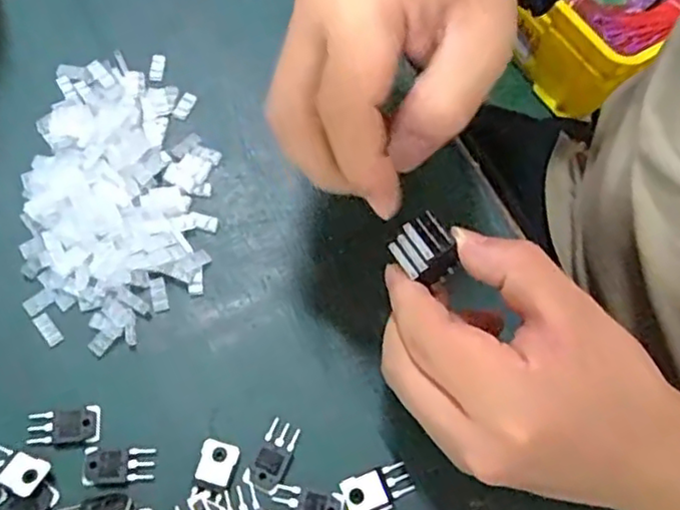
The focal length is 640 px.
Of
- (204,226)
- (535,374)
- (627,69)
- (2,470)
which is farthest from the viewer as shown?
(627,69)

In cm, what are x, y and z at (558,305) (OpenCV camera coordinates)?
(8.2, 1.9, 24.3)

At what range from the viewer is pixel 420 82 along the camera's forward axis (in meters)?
0.24

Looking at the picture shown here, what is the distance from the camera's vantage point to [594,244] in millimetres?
389

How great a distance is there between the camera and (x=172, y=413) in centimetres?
28.5

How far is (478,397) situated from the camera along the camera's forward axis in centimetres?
22.1

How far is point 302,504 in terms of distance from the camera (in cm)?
27.0

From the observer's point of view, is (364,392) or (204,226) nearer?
(364,392)

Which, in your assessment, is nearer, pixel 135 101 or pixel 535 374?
pixel 535 374

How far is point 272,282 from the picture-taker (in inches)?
12.31

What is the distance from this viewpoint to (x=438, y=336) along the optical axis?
0.24 meters

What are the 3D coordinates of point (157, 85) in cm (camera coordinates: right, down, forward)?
(-10.2, -9.5, 35.8)

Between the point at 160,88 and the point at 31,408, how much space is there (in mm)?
182

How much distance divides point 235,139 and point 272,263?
77mm

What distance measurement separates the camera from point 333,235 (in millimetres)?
325

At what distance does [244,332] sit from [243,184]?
82mm

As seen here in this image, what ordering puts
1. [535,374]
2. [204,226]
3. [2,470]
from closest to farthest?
[535,374], [2,470], [204,226]

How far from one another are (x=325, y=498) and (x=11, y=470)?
13.3 cm

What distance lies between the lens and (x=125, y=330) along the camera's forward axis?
29.7cm

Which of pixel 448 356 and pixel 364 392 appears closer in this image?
pixel 448 356

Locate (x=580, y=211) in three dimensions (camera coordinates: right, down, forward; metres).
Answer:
(0.158, -0.028, 0.427)

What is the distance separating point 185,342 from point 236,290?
0.04m

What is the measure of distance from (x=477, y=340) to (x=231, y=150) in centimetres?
17.9
